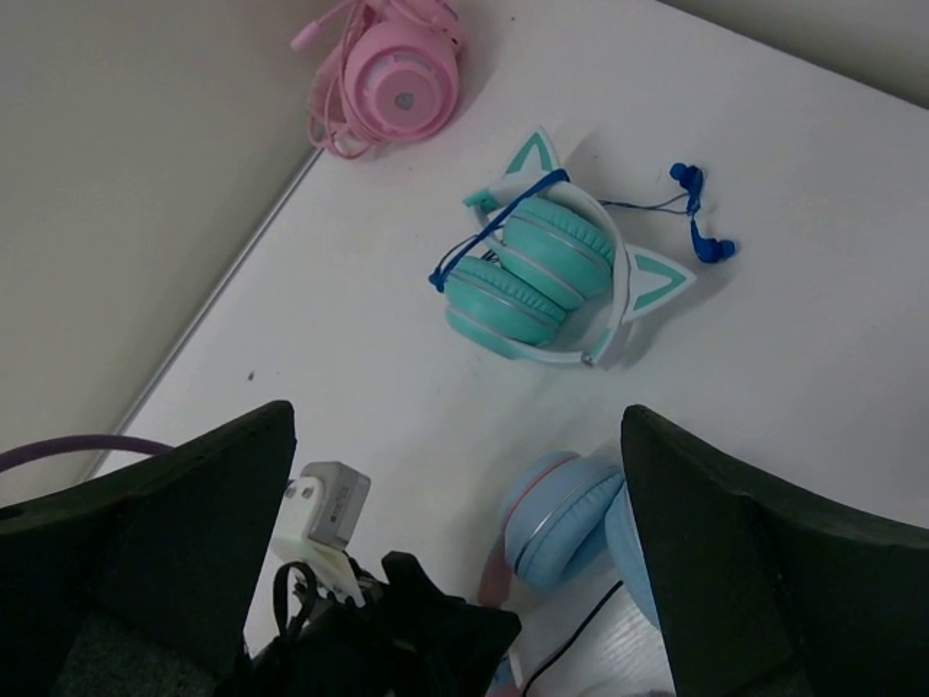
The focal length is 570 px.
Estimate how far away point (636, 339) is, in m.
0.391
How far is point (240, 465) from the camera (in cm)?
11.6
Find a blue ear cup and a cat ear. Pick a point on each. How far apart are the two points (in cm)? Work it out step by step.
Blue ear cup: pixel (559, 253), depth ≈ 36.0 cm
Cat ear: pixel (659, 279), depth ≈ 35.3 cm
Offset across the image ≈ 6.4 cm
Depth offset = 36.0 - 35.3 = 0.7 cm
Straight-line distance = √(offset across the image² + depth offset²) = √(6.4² + 0.7²) = 6.4 cm
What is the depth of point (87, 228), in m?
0.617
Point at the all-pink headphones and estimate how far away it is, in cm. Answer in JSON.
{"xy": [385, 86], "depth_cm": 49.8}
